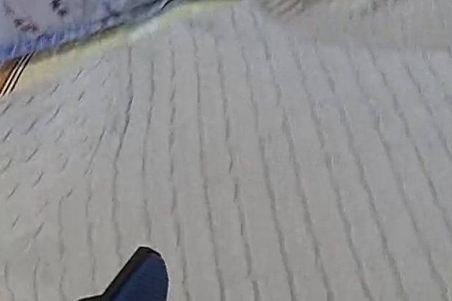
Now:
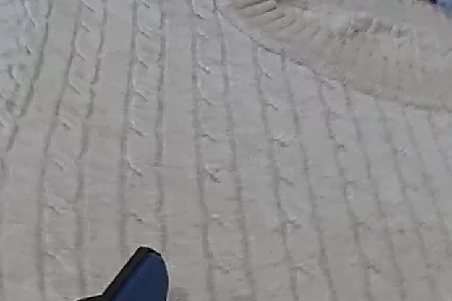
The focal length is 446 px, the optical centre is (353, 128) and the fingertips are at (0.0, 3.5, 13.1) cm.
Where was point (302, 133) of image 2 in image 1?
[338, 95]
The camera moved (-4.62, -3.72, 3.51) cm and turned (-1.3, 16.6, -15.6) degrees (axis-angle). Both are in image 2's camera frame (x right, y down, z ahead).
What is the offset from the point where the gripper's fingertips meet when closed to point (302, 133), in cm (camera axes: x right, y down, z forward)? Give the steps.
Match in image 1: (338, 95)
Lens distortion: small
With the camera's turn undone = (338, 95) rotated by (1.3, -16.6, 15.6) degrees = (217, 62)
Shift in x = 217 - 302 = -85 px
Pixels from centre = 217 - 353 = -136 px
Depth = (focal length · move right - pixels from centre · move ahead) / shift = (446 · (-4.62) - (-136) · 3.51) / (-85) = (-2060.52 - (-477.36)) / (-85) = -1583.16 / (-85) = 18.6 cm
Right of the camera = (x - centre x) · depth / focal length = (302 - 353) · 18.6 / 446 = -2.1 cm
Down from the camera = (y - centre y) · depth / focal length = (133 - 128) · 18.6 / 446 = 0.2 cm
From the fingertips = (right, down, depth) - fingertips = (-2.1, 0.2, 18.6) - (0.0, 3.5, 13.1) = (-2.1, -3.3, 5.5) cm
Between the fingers? no
